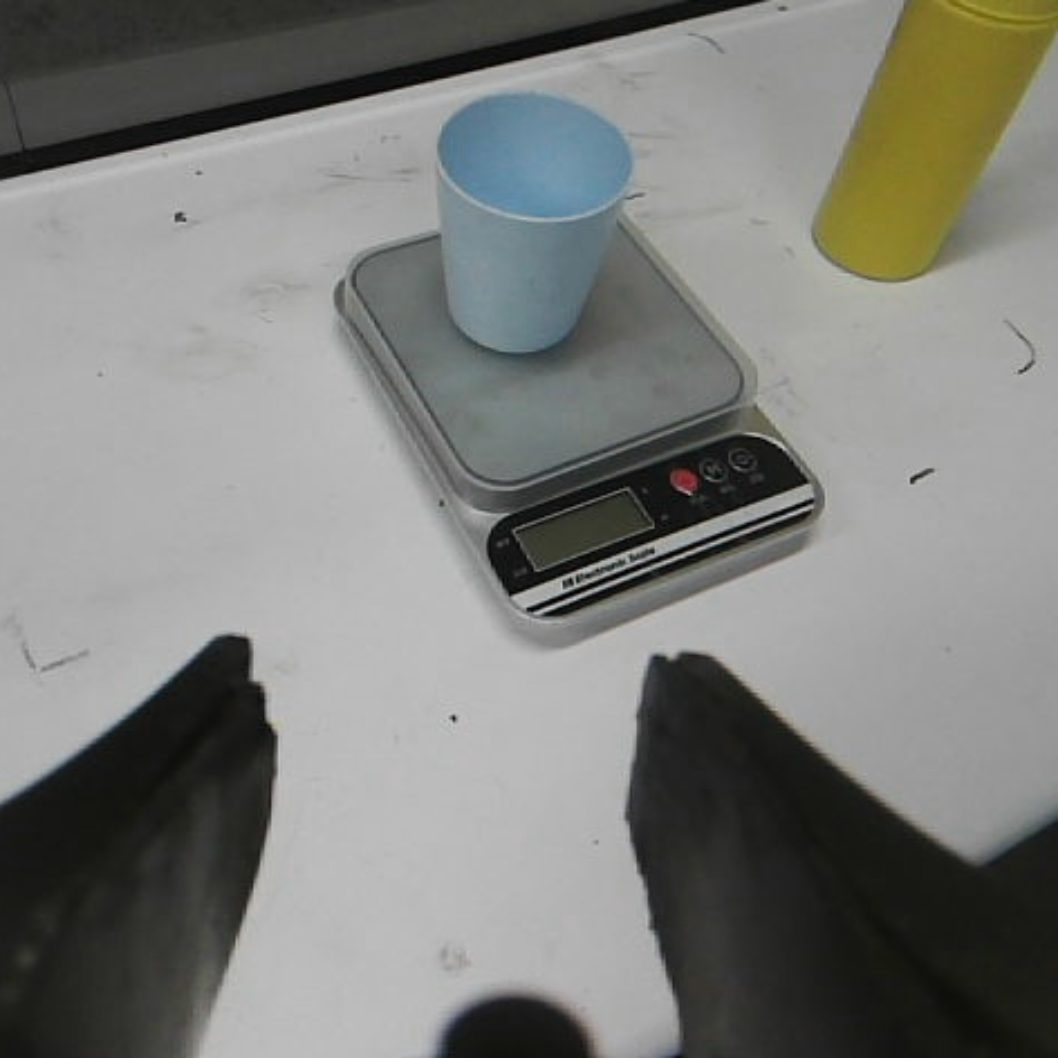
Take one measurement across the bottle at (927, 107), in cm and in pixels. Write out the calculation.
Actual size ≈ 6.0 cm
Opposite edges: (874, 79), (993, 142)
Size in the image = √((993 − 874)² + (142 − 79)²) = 135 px
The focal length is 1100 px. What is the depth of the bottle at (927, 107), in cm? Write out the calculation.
Distance from the camera = focal length × actual size ÷ size in the image = 1100 × 6.0 ÷ 135 = 48.9 cm
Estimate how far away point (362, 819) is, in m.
0.375
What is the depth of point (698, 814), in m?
0.104
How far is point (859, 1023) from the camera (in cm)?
7.3
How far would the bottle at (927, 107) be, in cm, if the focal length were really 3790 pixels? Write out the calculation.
Distance from the camera = focal length × actual size ÷ size in the image = 3790 × 6.0 ÷ 135 = 168.4 cm
